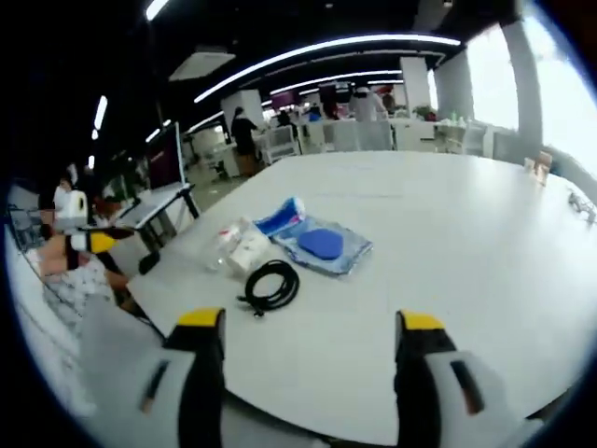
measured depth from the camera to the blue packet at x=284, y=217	18.6in
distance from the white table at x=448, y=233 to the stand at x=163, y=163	38.2in
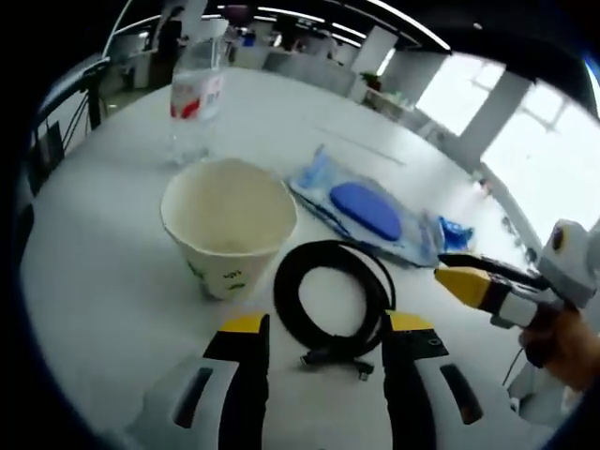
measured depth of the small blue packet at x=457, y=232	11.9in
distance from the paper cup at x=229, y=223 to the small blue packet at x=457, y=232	14.1in
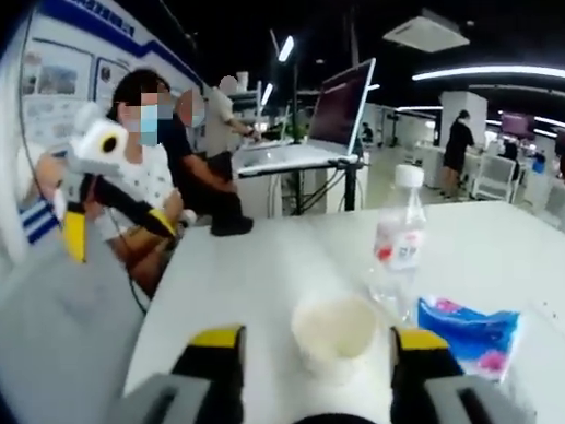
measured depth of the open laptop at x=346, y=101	19.8in
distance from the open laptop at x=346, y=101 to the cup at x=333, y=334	20.5in
